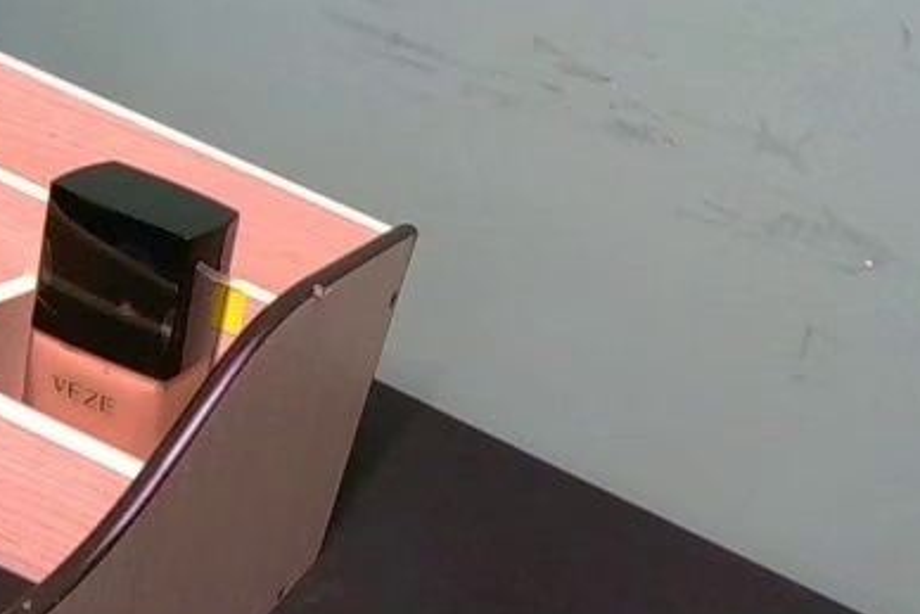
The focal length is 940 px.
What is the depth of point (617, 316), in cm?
45.6
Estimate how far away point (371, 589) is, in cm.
35.0
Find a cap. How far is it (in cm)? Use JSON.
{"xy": [136, 250], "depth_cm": 21.9}
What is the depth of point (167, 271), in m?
0.220
